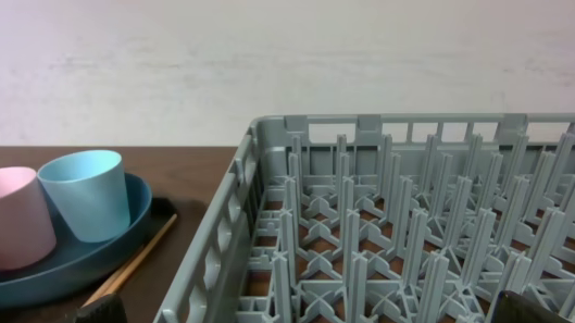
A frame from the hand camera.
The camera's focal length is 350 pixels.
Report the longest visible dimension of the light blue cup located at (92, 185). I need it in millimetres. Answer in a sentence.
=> Physically, the light blue cup located at (92, 185) is about 99 millimetres in length.
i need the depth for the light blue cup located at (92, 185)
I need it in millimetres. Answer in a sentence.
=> From the lens, the light blue cup located at (92, 185) is about 336 millimetres away.
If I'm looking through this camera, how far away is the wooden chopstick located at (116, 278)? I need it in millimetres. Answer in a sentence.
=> Relative to the camera, the wooden chopstick located at (116, 278) sits at a depth of 332 millimetres.
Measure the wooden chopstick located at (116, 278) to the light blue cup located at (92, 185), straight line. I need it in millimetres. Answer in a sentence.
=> In the real scene, the wooden chopstick located at (116, 278) and the light blue cup located at (92, 185) are separated by 92 millimetres, point to point.
